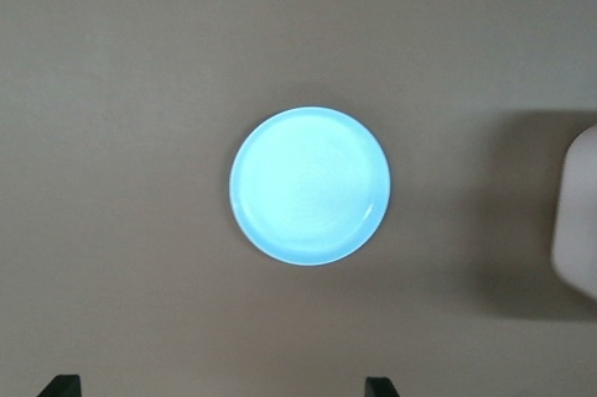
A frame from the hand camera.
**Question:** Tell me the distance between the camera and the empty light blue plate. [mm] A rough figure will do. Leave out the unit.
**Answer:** 577

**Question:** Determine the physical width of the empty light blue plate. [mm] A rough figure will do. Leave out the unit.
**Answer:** 189

